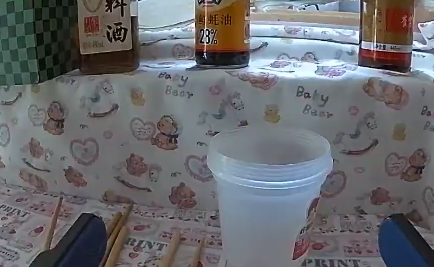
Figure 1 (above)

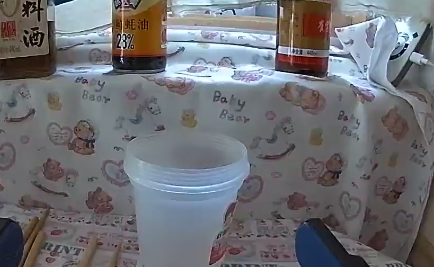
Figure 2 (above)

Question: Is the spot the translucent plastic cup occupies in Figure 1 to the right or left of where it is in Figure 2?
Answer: right

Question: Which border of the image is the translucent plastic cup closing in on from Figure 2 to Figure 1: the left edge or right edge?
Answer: right edge

